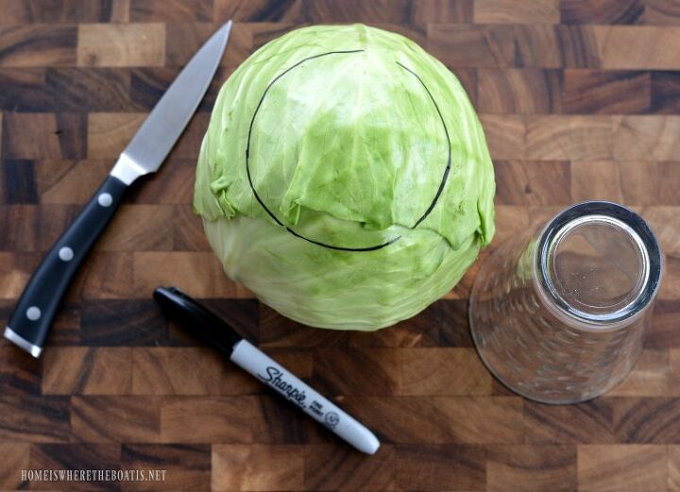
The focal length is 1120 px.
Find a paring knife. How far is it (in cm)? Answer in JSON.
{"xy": [112, 194], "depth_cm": 57.8}
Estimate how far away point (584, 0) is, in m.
0.597
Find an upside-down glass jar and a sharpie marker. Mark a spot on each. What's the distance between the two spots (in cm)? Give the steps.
Upside-down glass jar: at (568, 303), depth ≈ 49.3 cm
Sharpie marker: at (263, 368), depth ≈ 56.9 cm
Difference across the image ≈ 14.4 cm
Depth difference = 56.9 − 49.3 = 7.6 cm
Total distance = √(difference across the image² + depth difference²) = √(14.4² + 7.6²) = 16.3 cm
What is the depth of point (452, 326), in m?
0.587
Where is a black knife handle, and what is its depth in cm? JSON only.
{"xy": [61, 268], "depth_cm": 57.5}
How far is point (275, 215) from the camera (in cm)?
47.3
